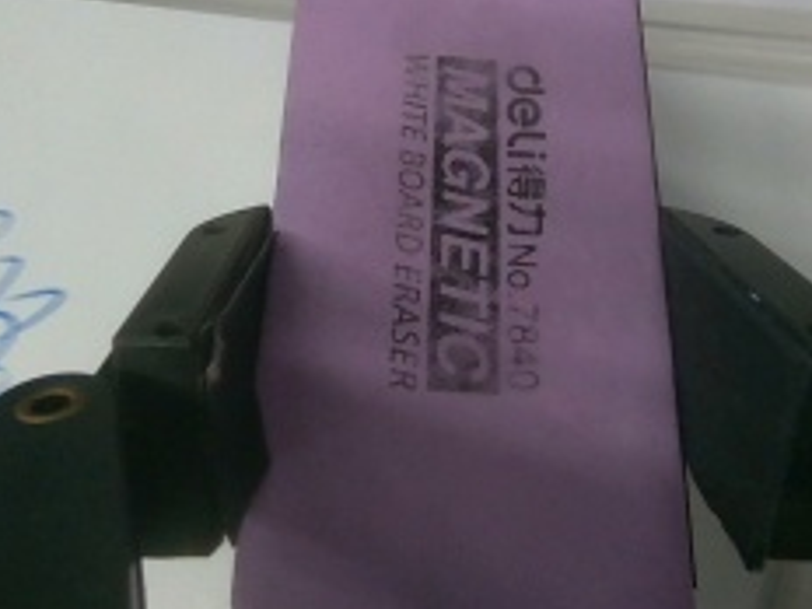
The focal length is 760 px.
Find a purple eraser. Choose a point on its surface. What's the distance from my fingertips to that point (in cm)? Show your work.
Where the fingertips would meet: at (443, 271), depth ≈ 11.2 cm
Purple eraser: at (463, 519), depth ≈ 8.1 cm
Forward = object depth - fingertip depth = 8.1 - 11.2 = -3.1 cm
Right of the fingertips ≈ 0.0 cm
Down from the fingertips ≈ 2.5 cm
Total distance = √(forward² + right² + down²) = √((-3.1)² + 0.0² + 2.5²) = 4.0 cm
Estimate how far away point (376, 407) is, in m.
0.09
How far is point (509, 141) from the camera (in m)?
0.09
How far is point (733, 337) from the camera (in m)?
0.08
